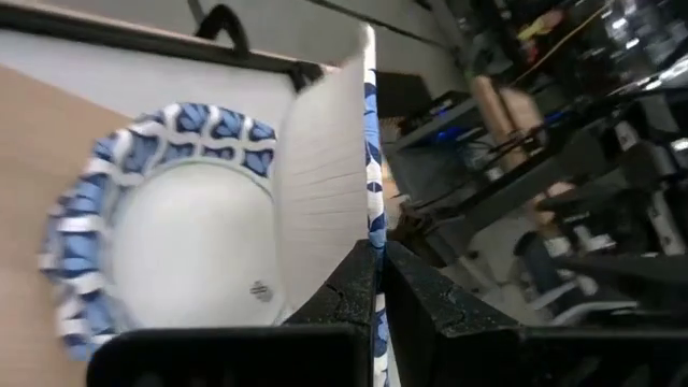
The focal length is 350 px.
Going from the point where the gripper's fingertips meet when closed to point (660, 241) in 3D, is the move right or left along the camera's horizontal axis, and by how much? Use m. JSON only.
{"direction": "right", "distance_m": 0.212}

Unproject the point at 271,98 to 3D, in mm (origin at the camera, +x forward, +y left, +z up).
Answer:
(603, 131, 172)

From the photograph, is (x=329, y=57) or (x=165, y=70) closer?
(x=165, y=70)

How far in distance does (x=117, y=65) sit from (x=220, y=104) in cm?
13.5

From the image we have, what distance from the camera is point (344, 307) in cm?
6.4

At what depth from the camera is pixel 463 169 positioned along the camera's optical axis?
9.250 feet

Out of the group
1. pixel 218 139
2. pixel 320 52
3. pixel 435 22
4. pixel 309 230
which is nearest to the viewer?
pixel 309 230

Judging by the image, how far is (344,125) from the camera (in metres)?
0.130

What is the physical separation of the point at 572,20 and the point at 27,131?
3926mm

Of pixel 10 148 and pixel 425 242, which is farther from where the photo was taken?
pixel 425 242

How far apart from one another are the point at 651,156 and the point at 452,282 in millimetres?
271

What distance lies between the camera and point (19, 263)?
191 millimetres

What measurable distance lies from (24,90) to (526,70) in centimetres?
387.5

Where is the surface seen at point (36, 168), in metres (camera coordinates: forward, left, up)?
(0.212, 0.192, 0.018)

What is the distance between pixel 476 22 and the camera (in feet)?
11.936

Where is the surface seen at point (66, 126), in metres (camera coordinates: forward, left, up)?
(0.230, 0.188, 0.047)

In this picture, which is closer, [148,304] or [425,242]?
[148,304]

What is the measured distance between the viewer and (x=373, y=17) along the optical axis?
2.967 meters

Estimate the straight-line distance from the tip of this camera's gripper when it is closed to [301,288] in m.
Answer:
0.048

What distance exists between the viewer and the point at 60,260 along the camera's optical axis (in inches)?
6.94

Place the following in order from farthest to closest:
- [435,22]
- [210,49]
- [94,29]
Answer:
[435,22]
[210,49]
[94,29]

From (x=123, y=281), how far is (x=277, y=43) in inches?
78.53

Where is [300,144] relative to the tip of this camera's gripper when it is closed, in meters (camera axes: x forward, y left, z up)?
(0.044, 0.031, 0.042)

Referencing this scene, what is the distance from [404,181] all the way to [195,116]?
211.2 cm

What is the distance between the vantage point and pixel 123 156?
21.3cm

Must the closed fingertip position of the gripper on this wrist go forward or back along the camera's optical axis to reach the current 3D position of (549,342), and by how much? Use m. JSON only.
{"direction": "back", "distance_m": 0.075}

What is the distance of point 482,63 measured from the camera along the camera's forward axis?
3.749 metres
